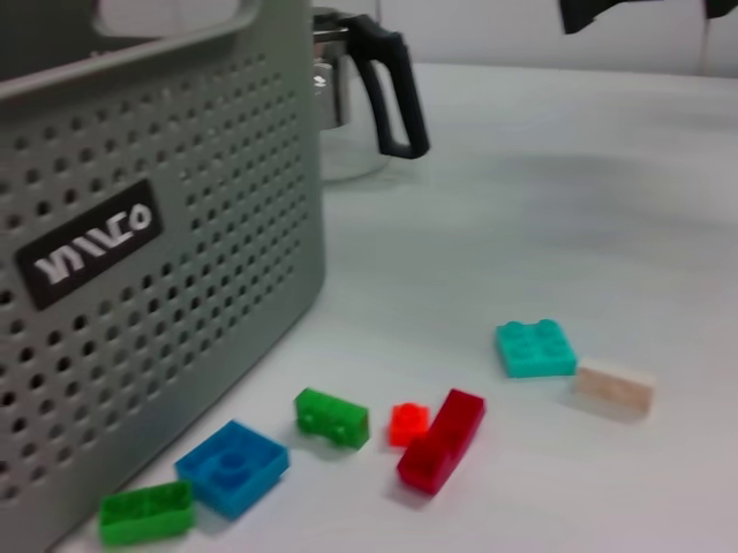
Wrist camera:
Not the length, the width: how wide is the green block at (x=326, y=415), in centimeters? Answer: 1.6 cm
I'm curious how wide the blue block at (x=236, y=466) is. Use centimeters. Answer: 3.4 cm
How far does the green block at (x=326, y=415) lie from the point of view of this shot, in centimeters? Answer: 29.0 cm
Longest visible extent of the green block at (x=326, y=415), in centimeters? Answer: 3.3 cm
